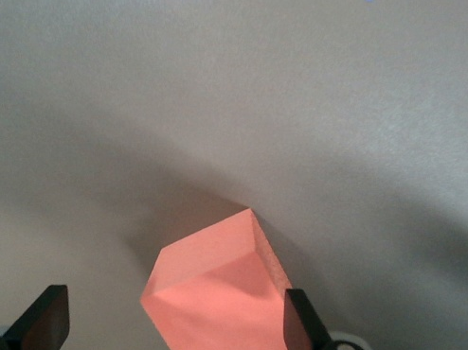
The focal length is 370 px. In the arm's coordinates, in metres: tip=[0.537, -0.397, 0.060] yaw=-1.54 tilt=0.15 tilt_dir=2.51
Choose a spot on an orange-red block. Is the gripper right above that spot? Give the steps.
Orange-red block: at (221, 311)
Spot straight below the gripper: (179, 298)
Error right in the image ≈ 0.020 m
Error up in the image ≈ -0.007 m
Image right, in the arm's axes = (cos(yaw), sin(yaw)) = (cos(-1.54), sin(-1.54)) = (0.031, -1.000)
Image up, in the arm's axes = (-sin(yaw), cos(yaw)) = (1.000, 0.031)
Move = error right · image right + error up · image up = 0.020 · (0.031, -1.000) + (-0.007) · (1.000, 0.031) = (-0.006, -0.020) m
Target = tip + move = (0.537, -0.397) + (-0.006, -0.020) = (0.531, -0.417) m
Distance to move = √((-0.006)² + (-0.020)²) = 0.021 m
Lined up (within 0.02 m)? 0.021 ≥ 0.02, so no
